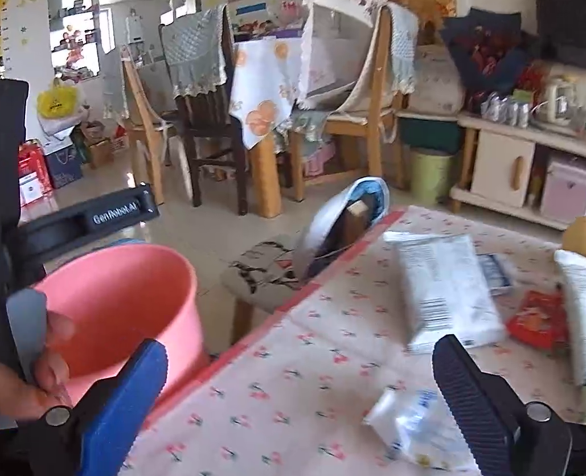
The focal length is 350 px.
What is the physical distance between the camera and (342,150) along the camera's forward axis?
2021 millimetres

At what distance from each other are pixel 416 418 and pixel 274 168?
1361mm

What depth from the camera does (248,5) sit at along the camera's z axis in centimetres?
205.3

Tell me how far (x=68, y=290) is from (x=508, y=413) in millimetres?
428

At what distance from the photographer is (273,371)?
0.907 ft

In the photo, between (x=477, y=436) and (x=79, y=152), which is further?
(x=79, y=152)

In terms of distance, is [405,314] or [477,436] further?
[405,314]

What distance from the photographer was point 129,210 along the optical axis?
0.167 m

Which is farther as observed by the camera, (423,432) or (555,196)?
(555,196)

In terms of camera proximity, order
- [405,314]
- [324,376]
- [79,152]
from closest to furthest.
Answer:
1. [324,376]
2. [405,314]
3. [79,152]

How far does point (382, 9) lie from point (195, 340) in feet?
4.196

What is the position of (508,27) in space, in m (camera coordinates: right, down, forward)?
(0.933, -0.936, 1.116)

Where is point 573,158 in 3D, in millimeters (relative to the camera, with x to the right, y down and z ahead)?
(1141, -334, 1066)

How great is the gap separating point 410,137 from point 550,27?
35.17 inches

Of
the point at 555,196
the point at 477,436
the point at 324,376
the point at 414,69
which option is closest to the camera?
the point at 477,436

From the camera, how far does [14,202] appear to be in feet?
0.396

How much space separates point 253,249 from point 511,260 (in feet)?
1.906

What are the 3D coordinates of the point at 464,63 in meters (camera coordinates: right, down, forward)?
(0.709, -0.733, 1.205)

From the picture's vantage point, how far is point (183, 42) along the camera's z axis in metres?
1.248

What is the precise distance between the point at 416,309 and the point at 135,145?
206.4 cm

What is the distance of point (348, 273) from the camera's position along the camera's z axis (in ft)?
1.291

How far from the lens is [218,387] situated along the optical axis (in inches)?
10.37

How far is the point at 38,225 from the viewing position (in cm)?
12.3
